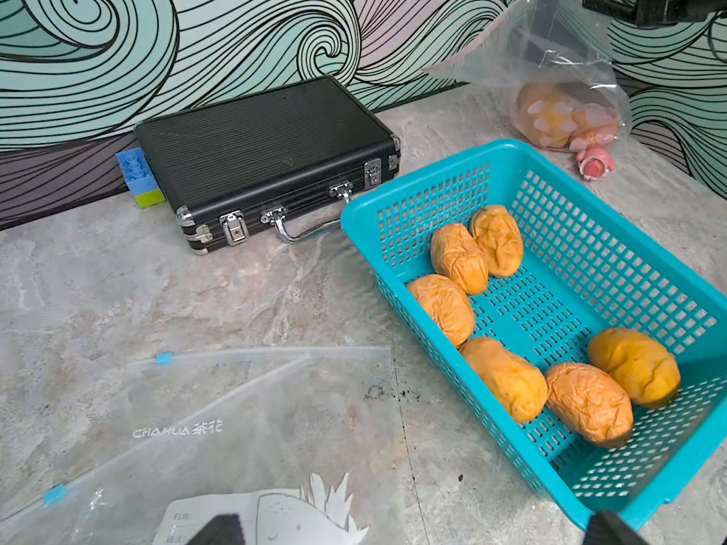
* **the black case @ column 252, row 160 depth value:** 49.1 cm
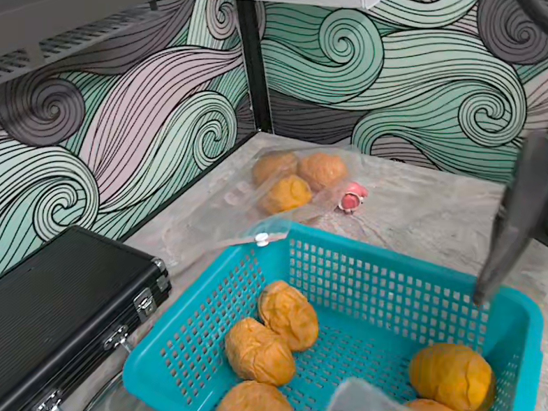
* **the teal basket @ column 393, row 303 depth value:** 55.8 cm
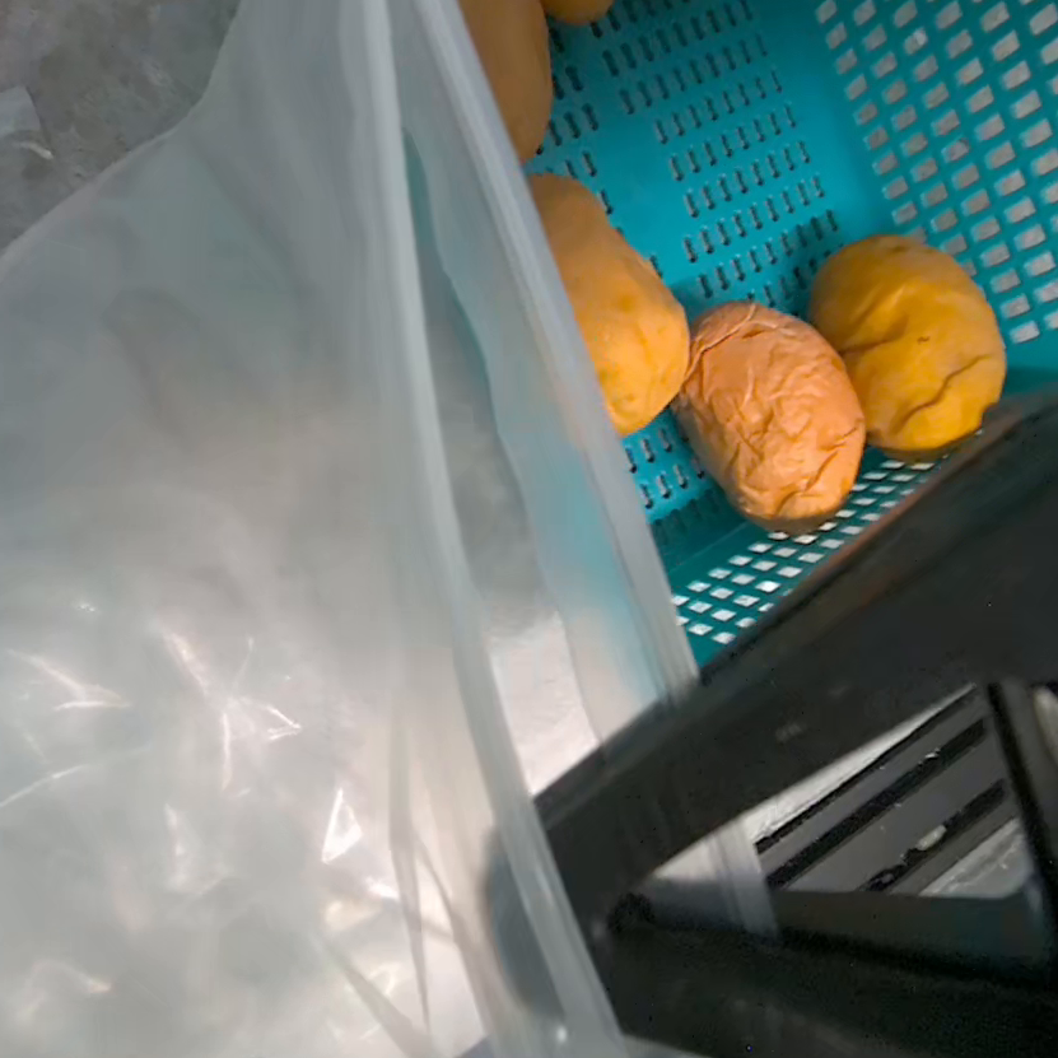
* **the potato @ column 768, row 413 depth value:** 31.0 cm
